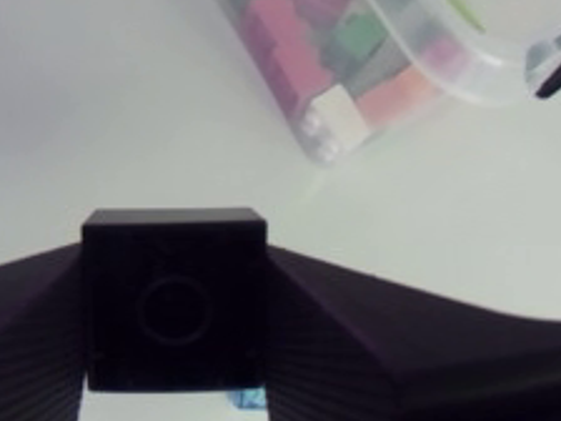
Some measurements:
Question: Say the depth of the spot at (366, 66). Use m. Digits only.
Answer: 0.22

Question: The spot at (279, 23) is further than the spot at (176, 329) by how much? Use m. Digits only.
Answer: 0.17

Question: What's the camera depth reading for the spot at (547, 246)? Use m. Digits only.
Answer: 0.34

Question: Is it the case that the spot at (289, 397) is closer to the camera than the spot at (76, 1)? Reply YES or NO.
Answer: YES.

